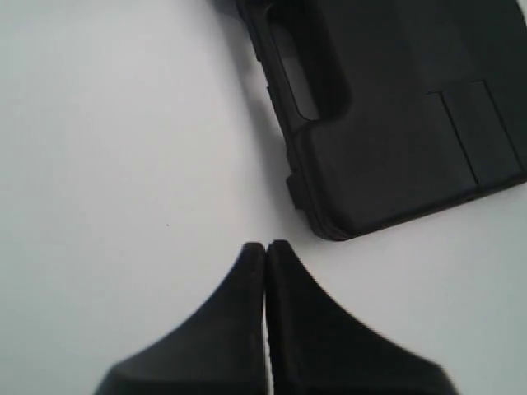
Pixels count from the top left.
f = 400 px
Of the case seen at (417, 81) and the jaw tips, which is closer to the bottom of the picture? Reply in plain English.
The jaw tips are closer to the bottom edge than the case seen at (417, 81).
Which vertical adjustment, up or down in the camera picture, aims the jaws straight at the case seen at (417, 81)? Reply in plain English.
Up.
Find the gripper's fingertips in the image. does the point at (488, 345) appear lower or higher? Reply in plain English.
In the image, the point at (488, 345) appears lower than the gripper's fingertips.
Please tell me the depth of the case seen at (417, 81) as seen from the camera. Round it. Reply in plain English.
It's about 29cm away.
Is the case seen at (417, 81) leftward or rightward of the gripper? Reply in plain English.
For the case seen at (417, 81), it's right.
